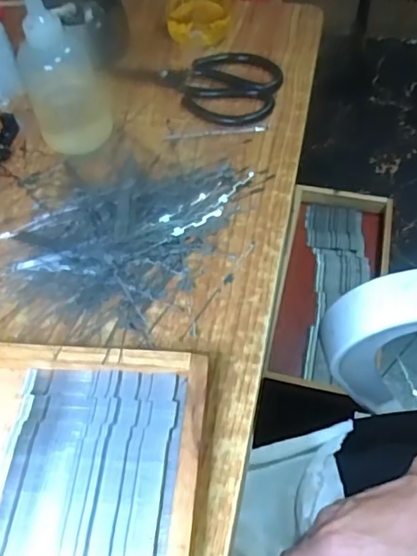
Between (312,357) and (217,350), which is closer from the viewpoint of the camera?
(217,350)

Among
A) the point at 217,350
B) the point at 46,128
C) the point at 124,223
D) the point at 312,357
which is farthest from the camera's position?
the point at 312,357

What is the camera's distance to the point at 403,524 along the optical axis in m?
0.376

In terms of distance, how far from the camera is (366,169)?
148.7 cm

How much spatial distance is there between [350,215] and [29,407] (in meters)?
0.913

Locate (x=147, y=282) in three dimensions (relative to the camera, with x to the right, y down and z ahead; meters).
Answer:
(-0.046, 0.003, 0.411)

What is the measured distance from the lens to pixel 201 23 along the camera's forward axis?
0.579 m

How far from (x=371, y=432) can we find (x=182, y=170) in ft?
1.162

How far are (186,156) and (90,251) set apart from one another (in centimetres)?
13.3

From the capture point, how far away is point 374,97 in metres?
1.663

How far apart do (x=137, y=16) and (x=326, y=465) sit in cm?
50.6

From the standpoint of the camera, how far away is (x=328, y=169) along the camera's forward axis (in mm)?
1494

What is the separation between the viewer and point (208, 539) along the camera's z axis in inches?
12.26

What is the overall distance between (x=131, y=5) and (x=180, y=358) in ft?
1.393

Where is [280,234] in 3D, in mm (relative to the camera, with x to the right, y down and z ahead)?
(58, -35, 428)

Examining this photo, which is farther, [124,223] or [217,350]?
[124,223]

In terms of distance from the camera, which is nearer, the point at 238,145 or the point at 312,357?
the point at 238,145

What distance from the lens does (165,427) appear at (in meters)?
0.338

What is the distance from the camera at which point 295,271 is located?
43.26 inches

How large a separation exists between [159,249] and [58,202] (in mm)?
106

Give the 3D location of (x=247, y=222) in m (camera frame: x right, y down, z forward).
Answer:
(0.032, -0.045, 0.434)

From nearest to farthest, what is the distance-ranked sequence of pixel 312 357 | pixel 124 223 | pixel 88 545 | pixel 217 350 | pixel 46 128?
1. pixel 88 545
2. pixel 217 350
3. pixel 124 223
4. pixel 46 128
5. pixel 312 357

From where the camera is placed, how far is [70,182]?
1.519 ft
